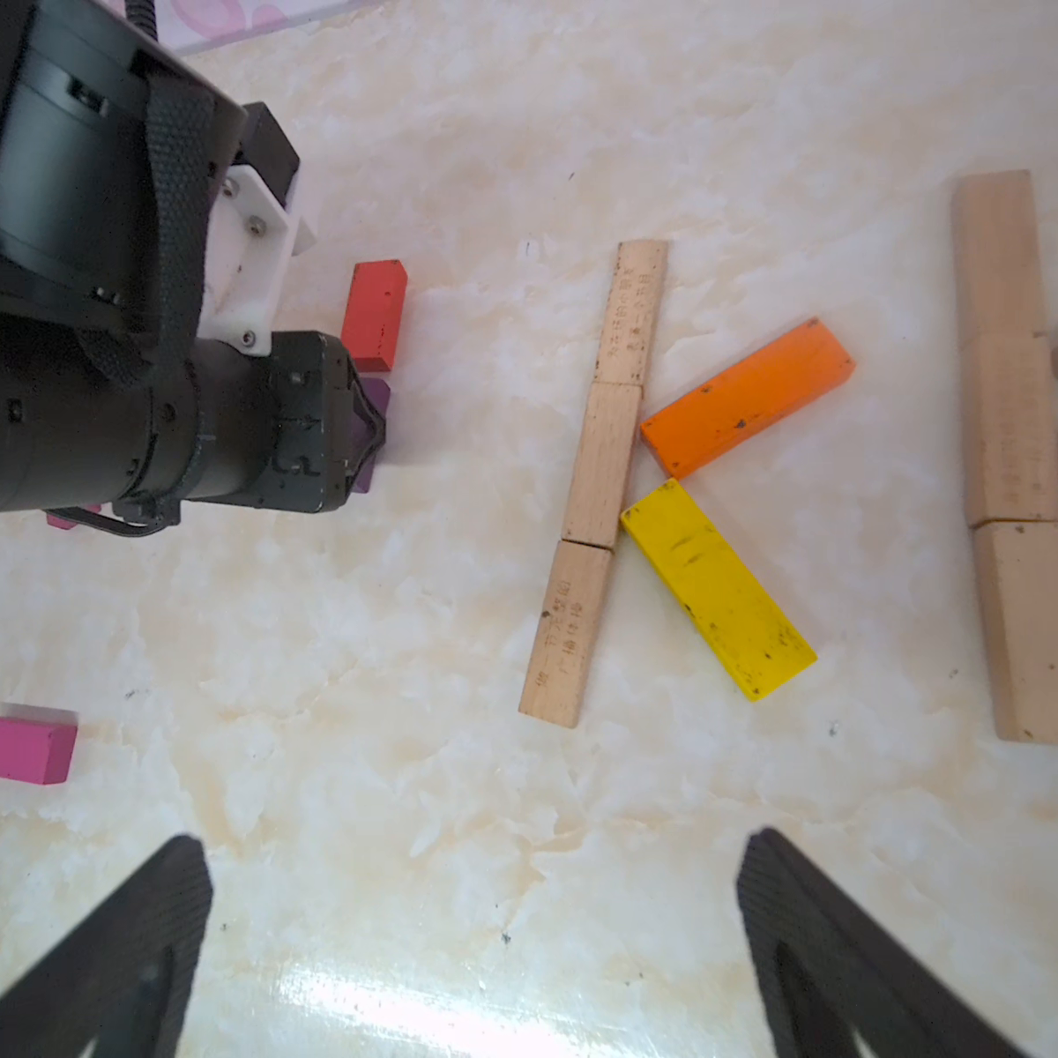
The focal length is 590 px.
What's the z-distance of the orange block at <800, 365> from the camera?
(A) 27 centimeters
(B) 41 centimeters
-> A
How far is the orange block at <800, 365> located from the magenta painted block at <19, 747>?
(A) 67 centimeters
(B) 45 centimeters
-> B
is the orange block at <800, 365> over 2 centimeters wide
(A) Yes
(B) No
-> A
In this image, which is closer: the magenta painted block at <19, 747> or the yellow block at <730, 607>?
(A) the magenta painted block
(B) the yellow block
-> B
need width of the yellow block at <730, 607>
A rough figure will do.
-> 3 centimeters
